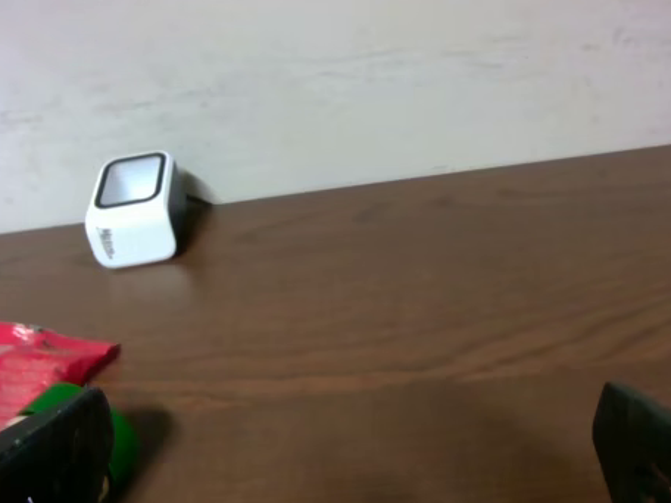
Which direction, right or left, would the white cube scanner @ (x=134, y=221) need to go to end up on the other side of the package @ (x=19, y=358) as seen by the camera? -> left
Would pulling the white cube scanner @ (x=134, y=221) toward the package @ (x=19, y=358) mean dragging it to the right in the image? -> no
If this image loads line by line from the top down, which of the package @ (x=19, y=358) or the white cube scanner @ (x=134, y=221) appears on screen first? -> the white cube scanner
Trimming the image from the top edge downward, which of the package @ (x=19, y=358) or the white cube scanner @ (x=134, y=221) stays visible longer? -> the package
